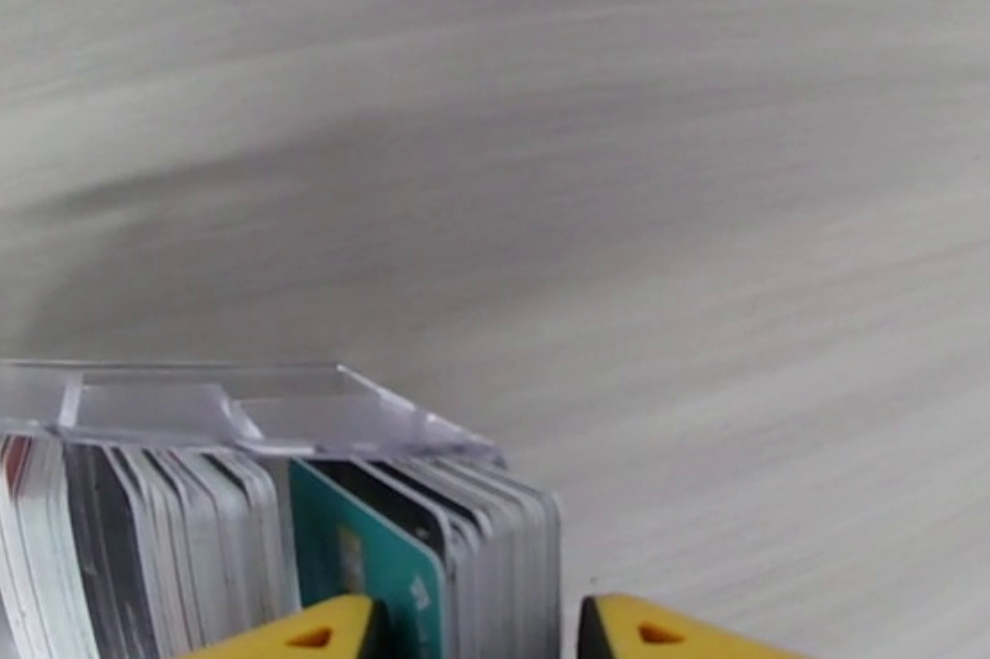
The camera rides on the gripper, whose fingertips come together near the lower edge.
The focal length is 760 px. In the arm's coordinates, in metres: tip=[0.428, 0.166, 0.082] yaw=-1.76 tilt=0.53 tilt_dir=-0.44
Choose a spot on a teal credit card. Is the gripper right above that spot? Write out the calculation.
Teal credit card: pixel (367, 540)
Going straight down, the gripper lands at: (515, 632)
Offset right in the picture ~ -0.019 m
Offset up in the picture ~ 0.014 m
Picture right, in the arm's axes = (cos(yaw), sin(yaw)) = (cos(-1.76), sin(-1.76)) = (-0.188, -0.982)
Picture up, in the arm's axes = (-sin(yaw), cos(yaw)) = (0.982, -0.188)
Move = offset right * picture right + offset up * picture up = -0.019 * (-0.188, -0.982) + 0.014 * (0.982, -0.188) = (0.017, 0.016) m
New position = tip + move = (0.428, 0.166) + (0.017, 0.016) = (0.445, 0.182) m
Length of the move = sqrt(0.017**2 + 0.016**2) = 0.023 m
Lined up (within 0.02 m)? 0.023 >= 0.02, so no
